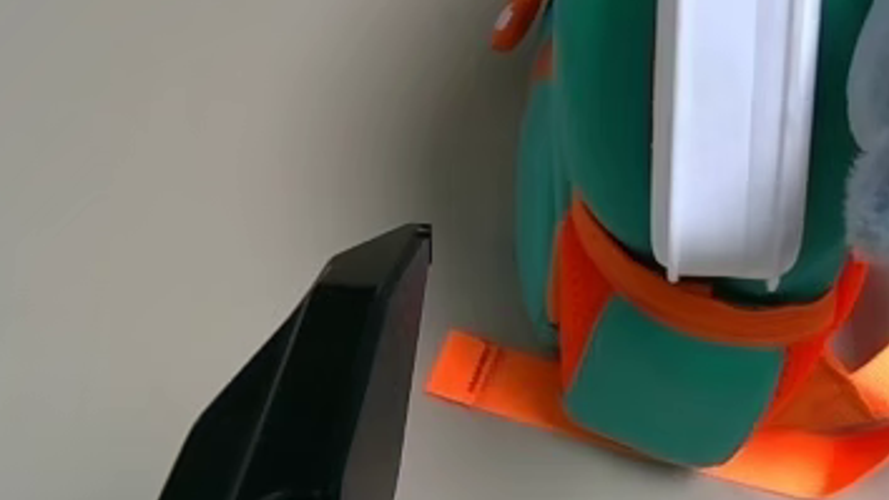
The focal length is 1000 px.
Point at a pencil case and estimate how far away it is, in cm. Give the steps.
Position in the image: (737, 51)
Edges: (657, 51), (815, 61)
Span in the image = √((815 - 657)² + (61 - 51)²) = 158 px
Physical span ≈ 2.9 cm
Depth = focal length × physical span / span in the image = 1000 × 2.9 / 158 = 18.4 cm
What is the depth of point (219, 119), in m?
0.396
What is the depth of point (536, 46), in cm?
42.5
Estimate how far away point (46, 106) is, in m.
0.392
